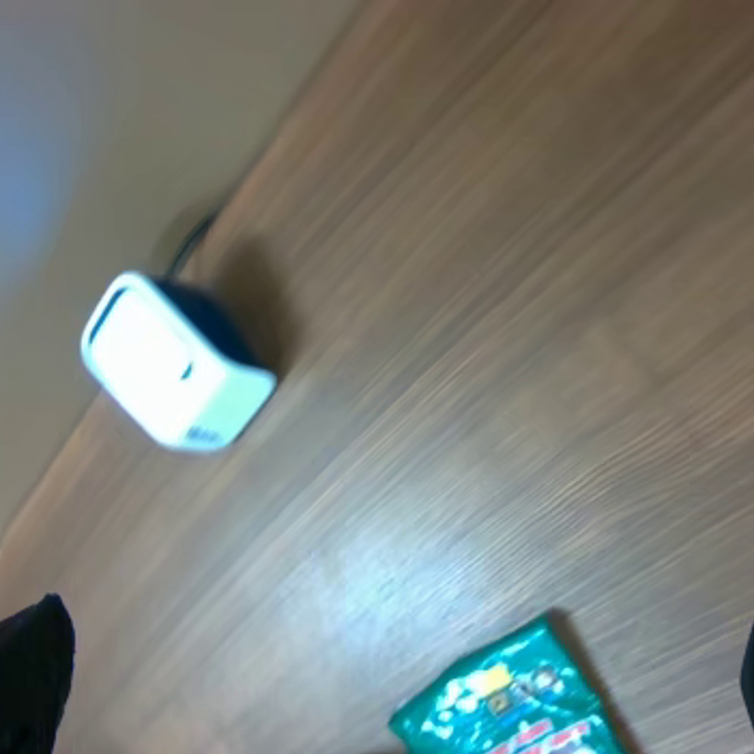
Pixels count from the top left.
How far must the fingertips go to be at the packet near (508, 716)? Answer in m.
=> Roughly 0.351 m.
